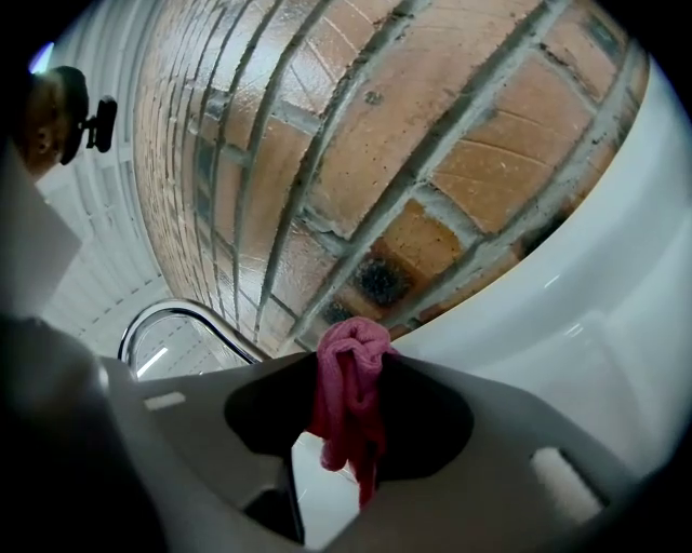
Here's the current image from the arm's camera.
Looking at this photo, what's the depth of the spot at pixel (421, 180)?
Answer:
Measured from the camera, the spot at pixel (421, 180) is 7.7cm away.
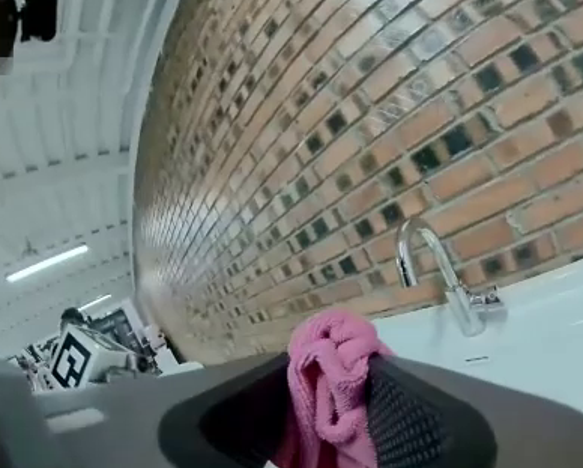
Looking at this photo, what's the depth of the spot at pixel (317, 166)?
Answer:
Measured from the camera, the spot at pixel (317, 166) is 54.8cm away.
